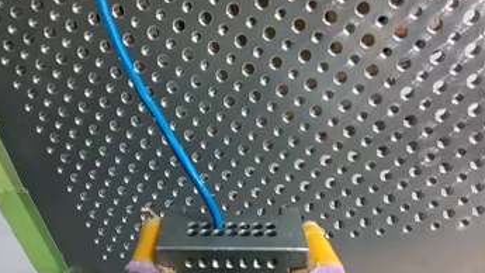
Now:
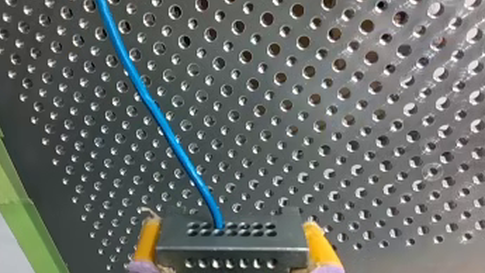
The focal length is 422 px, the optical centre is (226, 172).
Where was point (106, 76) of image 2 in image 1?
[100, 62]
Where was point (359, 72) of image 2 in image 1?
[355, 55]
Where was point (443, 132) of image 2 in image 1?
[440, 117]
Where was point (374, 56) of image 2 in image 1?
[371, 39]
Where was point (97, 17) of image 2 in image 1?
[90, 1]
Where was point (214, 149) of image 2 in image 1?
[210, 136]
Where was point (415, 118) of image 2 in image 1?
[412, 103]
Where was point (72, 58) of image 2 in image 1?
[65, 44]
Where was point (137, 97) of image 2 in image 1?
[130, 83]
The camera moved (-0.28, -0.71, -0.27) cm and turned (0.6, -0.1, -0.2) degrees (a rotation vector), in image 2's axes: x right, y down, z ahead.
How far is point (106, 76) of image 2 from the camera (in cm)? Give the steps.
Match in image 1: (100, 62)
Lens distortion: small
Without the rotation = (100, 62) rotated by (-0.6, 0.1, 0.2) degrees = (102, 66)
Disparity in y = 66 − 76 = -10 px
Pixels from centre = 66 − 172 = -106 px
Depth = (focal length × move down − pixels from centre × move ahead) ÷ disparity = (422 × (-0.71) − (-106) × (-0.27)) ÷ (-10) = (-299.62 − 28.62) ÷ (-10) = -328.24 ÷ (-10) = 32.8 cm
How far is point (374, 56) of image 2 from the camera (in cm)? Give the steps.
Match in image 1: (371, 39)
Lens distortion: small
Without the rotation = (371, 39) rotated by (-0.6, 0.1, 0.2) degrees = (372, 44)
Disparity in y = 44 − 56 = -12 px
Pixels from centre = 44 − 172 = -128 px
Depth = (focal length × move down − pixels from centre × move ahead) ÷ disparity = (422 × (-0.71) − (-128) × (-0.27)) ÷ (-12) = (-299.62 − 34.56) ÷ (-12) = -334.18 ÷ (-12) = 27.8 cm
